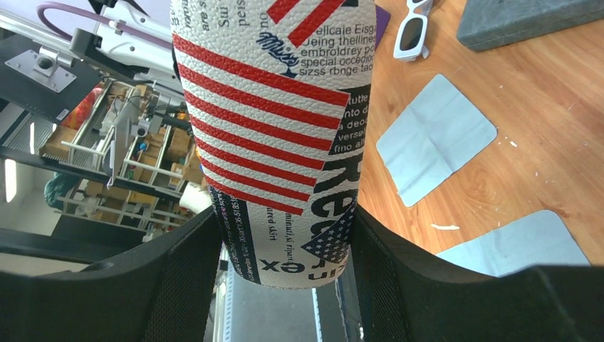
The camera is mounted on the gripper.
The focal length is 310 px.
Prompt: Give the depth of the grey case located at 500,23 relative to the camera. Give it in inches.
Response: I'd estimate 12 inches.

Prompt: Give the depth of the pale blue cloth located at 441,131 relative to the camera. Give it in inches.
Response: I'd estimate 15 inches.

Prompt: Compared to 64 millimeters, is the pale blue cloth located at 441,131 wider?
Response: yes

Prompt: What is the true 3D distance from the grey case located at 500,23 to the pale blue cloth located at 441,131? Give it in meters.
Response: 0.13 meters or so.

